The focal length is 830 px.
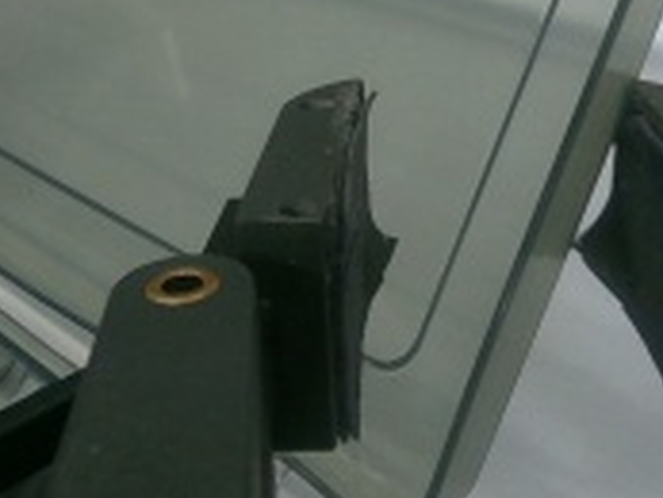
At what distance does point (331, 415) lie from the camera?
0.275ft

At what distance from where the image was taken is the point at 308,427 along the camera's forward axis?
8.4 centimetres

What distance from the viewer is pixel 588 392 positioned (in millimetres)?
131

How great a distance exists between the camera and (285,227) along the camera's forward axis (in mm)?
78

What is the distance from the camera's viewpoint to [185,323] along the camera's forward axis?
0.073 metres

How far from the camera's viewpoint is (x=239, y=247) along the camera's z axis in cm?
8.0

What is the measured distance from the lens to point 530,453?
5.07 inches

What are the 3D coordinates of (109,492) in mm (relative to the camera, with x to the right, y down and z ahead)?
(-14, 16, 57)

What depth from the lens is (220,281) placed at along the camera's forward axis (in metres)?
0.078

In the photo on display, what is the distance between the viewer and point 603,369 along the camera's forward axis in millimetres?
132

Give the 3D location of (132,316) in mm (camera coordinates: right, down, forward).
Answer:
(-17, 6, 75)

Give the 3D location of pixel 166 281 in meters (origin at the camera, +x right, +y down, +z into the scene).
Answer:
(-0.015, 0.003, 0.079)
